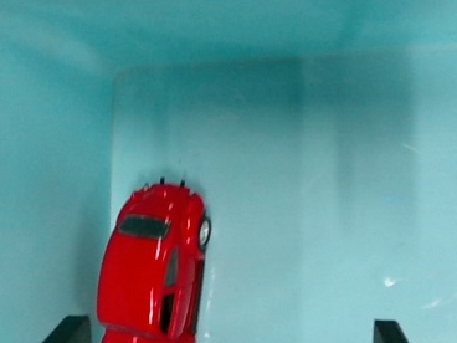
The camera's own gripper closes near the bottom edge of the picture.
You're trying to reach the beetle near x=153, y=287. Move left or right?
Going by the photo, left.
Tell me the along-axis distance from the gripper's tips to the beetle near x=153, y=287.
I'd say 6cm.
